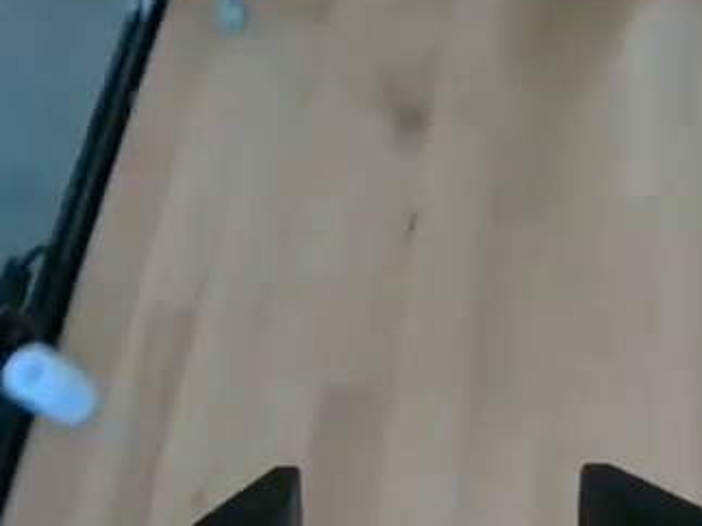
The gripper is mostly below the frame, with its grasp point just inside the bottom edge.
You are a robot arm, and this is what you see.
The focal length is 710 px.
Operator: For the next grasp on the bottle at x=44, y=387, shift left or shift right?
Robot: left
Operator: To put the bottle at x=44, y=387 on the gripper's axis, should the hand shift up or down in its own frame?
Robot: down
